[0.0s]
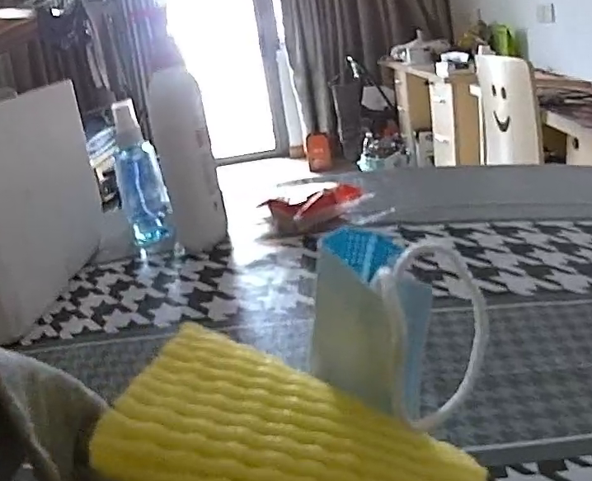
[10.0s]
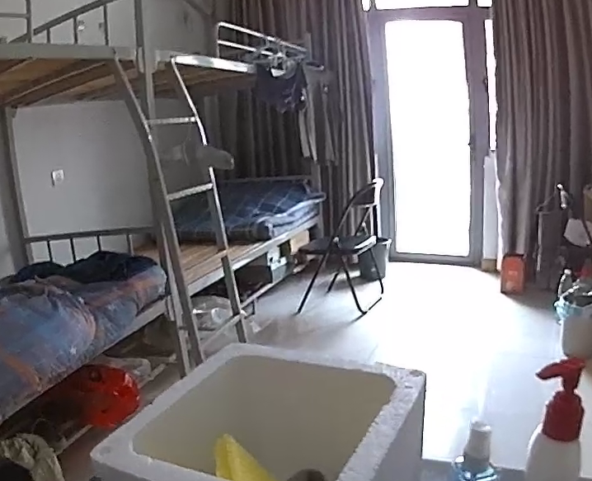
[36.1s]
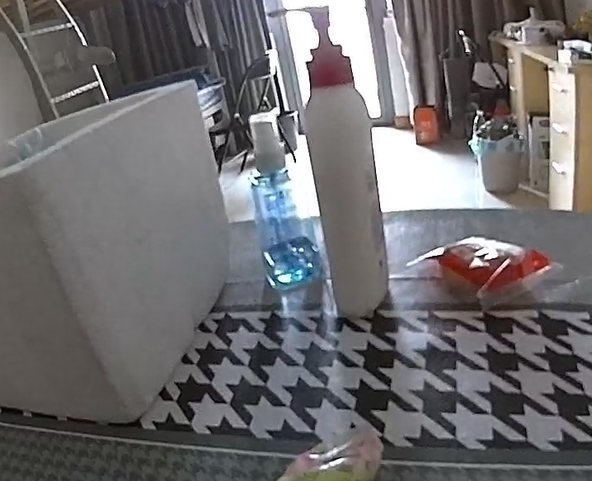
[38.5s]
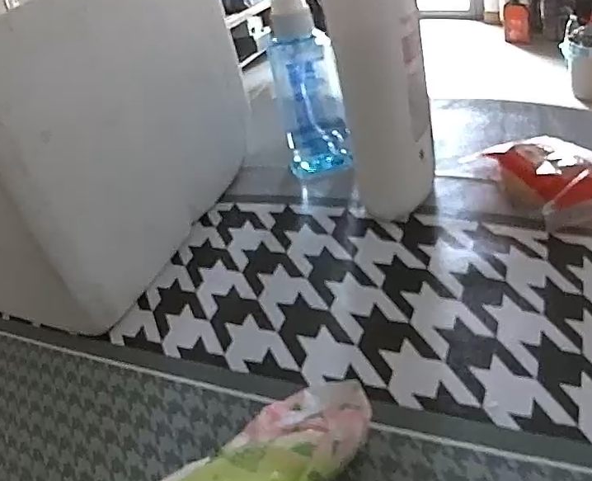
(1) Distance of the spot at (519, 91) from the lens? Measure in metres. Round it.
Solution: 2.2
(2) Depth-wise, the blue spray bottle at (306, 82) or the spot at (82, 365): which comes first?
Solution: spot at (82, 365)
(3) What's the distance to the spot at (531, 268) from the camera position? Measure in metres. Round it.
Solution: 0.2
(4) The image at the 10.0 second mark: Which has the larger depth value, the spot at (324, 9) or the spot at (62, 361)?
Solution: spot at (324, 9)
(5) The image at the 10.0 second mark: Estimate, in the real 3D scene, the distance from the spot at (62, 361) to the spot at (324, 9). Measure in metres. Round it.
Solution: 3.3
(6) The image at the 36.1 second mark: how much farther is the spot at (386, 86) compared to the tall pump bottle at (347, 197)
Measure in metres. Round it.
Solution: 3.4
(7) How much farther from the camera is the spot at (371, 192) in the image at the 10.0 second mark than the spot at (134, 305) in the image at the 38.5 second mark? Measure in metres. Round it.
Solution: 2.7
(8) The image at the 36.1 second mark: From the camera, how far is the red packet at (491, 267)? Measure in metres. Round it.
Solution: 0.3
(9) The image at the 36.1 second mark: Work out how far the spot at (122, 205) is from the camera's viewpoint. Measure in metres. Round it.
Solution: 0.3
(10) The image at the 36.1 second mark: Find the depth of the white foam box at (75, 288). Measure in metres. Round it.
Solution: 0.2
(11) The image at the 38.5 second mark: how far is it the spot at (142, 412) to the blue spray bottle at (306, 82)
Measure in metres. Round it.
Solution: 0.2
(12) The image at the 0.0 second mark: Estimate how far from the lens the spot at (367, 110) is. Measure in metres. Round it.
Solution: 3.2
